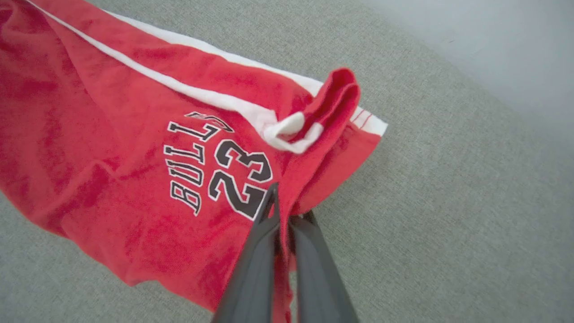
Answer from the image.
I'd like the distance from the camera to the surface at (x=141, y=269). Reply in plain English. It's about 137 mm away.
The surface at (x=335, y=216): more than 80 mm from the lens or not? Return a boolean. true
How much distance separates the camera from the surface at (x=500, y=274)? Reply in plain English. Maybe 127 mm.
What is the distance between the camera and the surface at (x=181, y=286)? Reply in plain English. Its depth is about 136 mm.
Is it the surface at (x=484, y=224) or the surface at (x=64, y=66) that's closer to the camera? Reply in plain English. The surface at (x=484, y=224) is nearer.
